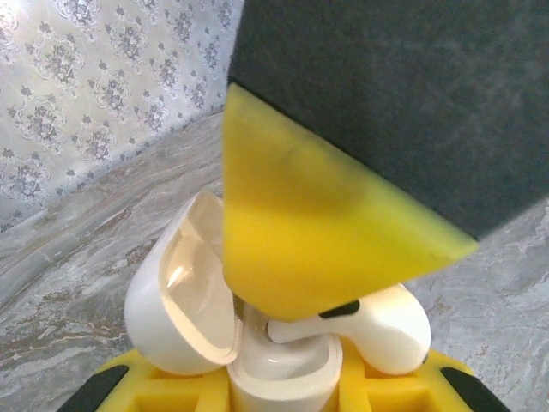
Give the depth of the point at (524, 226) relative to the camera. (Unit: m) 0.391 metres
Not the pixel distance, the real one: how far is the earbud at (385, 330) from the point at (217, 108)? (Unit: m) 0.735 metres
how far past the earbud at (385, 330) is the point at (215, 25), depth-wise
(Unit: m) 0.619 metres
